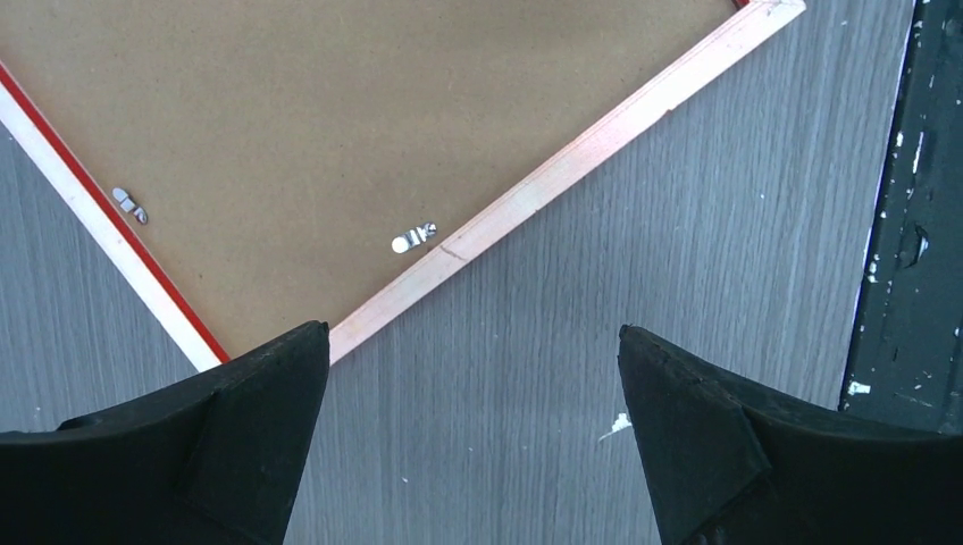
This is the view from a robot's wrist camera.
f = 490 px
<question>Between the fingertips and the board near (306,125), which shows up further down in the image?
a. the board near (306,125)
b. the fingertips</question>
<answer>b. the fingertips</answer>
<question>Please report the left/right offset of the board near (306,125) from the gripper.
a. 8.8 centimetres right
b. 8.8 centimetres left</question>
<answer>b. 8.8 centimetres left</answer>
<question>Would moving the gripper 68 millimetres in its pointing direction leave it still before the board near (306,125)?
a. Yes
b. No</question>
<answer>a. Yes</answer>
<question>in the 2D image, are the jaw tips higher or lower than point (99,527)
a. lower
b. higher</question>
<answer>b. higher</answer>
